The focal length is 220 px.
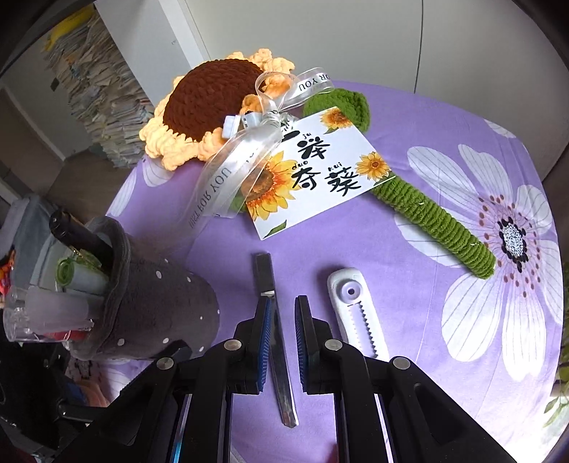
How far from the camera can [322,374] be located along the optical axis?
68 millimetres

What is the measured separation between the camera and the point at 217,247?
18.0 cm

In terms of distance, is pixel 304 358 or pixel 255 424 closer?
pixel 304 358

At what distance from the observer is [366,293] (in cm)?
12.8

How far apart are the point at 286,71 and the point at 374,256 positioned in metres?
0.229

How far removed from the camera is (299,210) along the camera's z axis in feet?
0.513

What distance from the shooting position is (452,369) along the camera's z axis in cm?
10.1

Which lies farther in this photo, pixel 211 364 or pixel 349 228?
pixel 349 228

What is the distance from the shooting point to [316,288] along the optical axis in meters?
0.151

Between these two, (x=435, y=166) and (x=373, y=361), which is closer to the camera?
(x=373, y=361)

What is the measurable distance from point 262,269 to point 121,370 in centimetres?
17.4

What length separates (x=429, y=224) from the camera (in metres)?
0.138

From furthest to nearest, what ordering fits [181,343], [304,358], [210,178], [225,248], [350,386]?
[225,248] > [210,178] > [181,343] > [304,358] > [350,386]

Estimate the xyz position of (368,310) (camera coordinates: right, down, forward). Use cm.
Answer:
(5.1, 4.8, 12.3)

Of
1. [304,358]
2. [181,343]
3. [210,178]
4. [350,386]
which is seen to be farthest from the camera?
[210,178]

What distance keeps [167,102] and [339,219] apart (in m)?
0.256

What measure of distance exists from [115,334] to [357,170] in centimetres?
17.6

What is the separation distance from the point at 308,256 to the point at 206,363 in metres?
0.113

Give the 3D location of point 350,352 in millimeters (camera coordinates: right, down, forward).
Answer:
(25, 46, 73)

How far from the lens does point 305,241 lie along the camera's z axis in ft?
0.554

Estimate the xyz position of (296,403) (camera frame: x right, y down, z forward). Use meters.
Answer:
(0.008, 0.112, 0.115)

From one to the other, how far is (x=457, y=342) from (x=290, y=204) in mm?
164

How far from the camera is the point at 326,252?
162mm
